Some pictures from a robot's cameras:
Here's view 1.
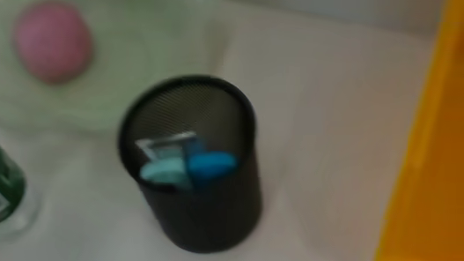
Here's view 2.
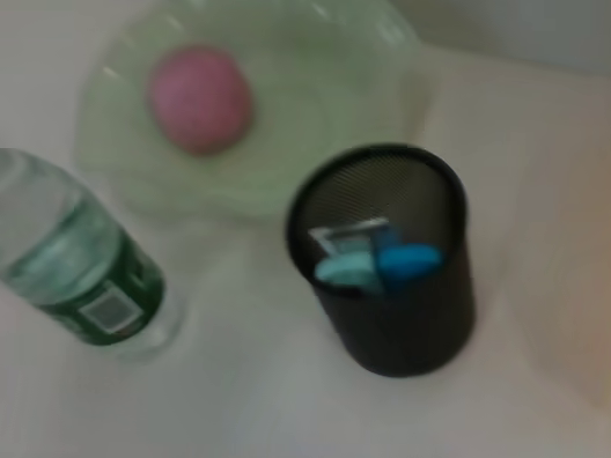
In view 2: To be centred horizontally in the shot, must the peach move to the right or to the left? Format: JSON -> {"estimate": "right"}
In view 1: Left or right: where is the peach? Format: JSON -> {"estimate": "left"}
